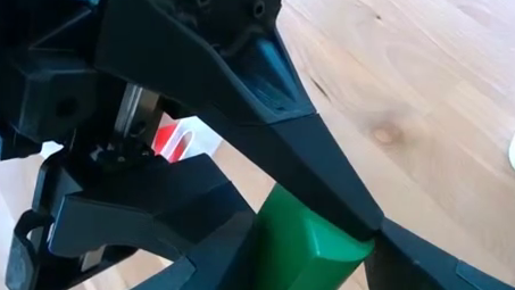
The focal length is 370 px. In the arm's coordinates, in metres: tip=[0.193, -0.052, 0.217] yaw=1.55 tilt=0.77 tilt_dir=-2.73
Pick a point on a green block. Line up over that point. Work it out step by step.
Green block: at (297, 263)
Spot straight below the gripper: (311, 228)
Offset right in the picture ≈ 0.002 m
Offset up in the picture ≈ -0.012 m
Picture right, in the arm's axes = (cos(yaw), sin(yaw)) = (cos(1.55), sin(1.55)) = (0.021, 1.000)
Picture up, in the arm's axes = (-sin(yaw), cos(yaw)) = (-1.000, 0.021)
Move = offset right × picture right + offset up × picture up = 0.002 × (0.021, 1.000) + (-0.012) × (-1.000, 0.021) = (0.012, 0.002) m
Goal = tip + move = (0.193, -0.052) + (0.012, 0.002) = (0.205, -0.050) m
Distance to move = √(0.012² + 0.002²) = 0.012 m
Lined up to begin with (within 0.02 m)? 0.012 < 0.02, so yes
